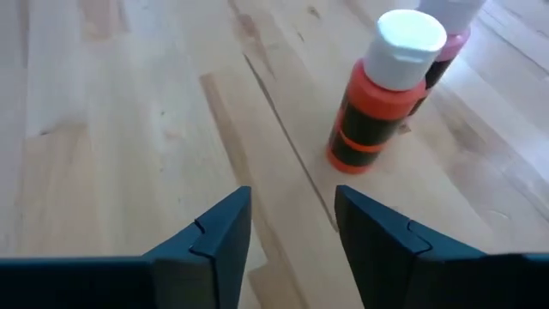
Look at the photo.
- How far apart are pixel (x=437, y=49) and pixel (x=73, y=39) in real space, point to point? Measure in m. Number only.
= 0.293
- For the log: distance between pixel (x=70, y=189) and pixel (x=20, y=73)? Measure in m. Number only.
= 0.130
- Pixel (x=104, y=202) is how far from the camera? Measure in m. Number only.
= 0.175
- Compute the depth difference, pixel (x=20, y=73) minus pixel (x=360, y=222). Measure in m. Number only.
= 0.147
- Pixel (x=437, y=49): more than 0.05 meters from the lens or not? Answer yes or no.
= Yes.
- How far is pixel (x=70, y=189) from where the picture was taken? Measure in m. Number only.
= 0.179
- Distance of pixel (x=73, y=39) from the lens? Measure in m. Number only.
= 0.253
